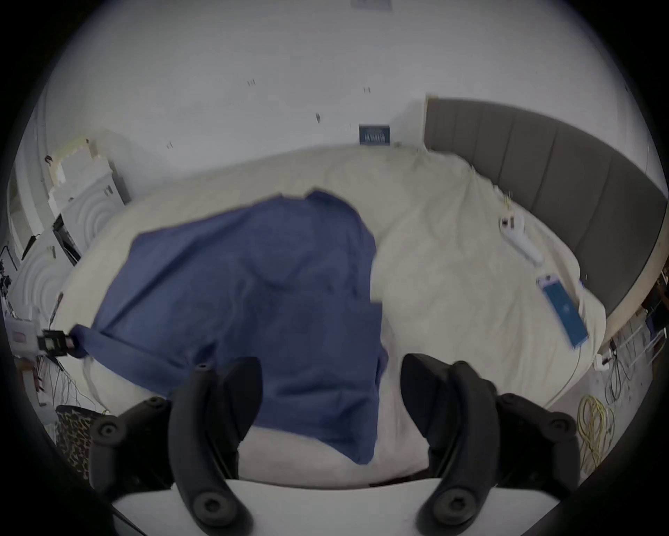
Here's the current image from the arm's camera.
What's the distance between the point at (309, 336) and the shirt located at (253, 289), in centimetres?
11.0cm
How far into the scene is the shirt located at (253, 289), counting from the camera, in centimetres?
25.9cm
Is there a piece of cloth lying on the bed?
Yes, there is.
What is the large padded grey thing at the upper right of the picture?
A headboard
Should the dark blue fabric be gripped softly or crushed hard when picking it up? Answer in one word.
Softly
